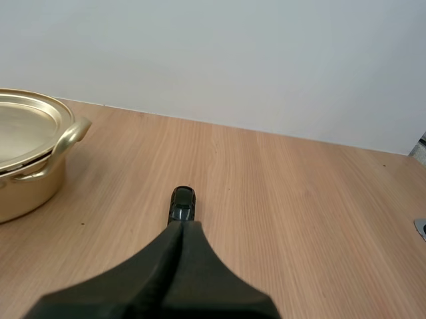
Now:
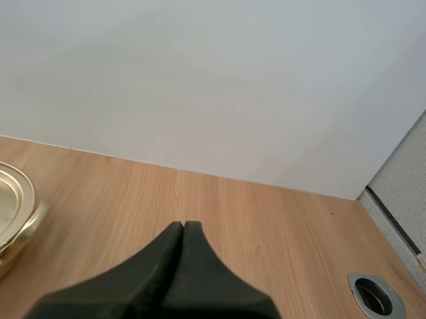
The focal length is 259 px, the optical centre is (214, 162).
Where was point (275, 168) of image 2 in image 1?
[316, 119]
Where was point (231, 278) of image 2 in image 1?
on the gripper
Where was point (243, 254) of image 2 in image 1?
[291, 196]
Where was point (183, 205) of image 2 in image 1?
[221, 152]
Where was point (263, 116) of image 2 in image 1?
[303, 56]
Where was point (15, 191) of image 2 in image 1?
[54, 118]
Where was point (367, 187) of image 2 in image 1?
[421, 140]
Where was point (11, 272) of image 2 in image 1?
[53, 199]
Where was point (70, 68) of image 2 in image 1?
[102, 12]
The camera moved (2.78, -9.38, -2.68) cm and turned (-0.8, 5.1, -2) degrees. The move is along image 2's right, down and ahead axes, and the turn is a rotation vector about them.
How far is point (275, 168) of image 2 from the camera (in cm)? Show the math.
In image 1: (316, 119)
Lens distortion: small
With the camera's turn undone = (316, 119) rotated by (0.8, -5.1, 2) degrees = (292, 120)
Shift in y = 120 − 168 = -48 px
Pixels from centre = 120 − 162 = -42 px
Depth = (focal length × move down − pixels from centre × move ahead) ÷ shift = (259 × (-9.38) − (-42) × (-2.68)) ÷ (-48) = (-2429.42 − 112.56) ÷ (-48) = -2541.98 ÷ (-48) = 53.0 cm
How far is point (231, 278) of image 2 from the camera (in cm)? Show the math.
In image 1: it moves with the camera, so can't triangulate
Depth ≈ 6.7 cm
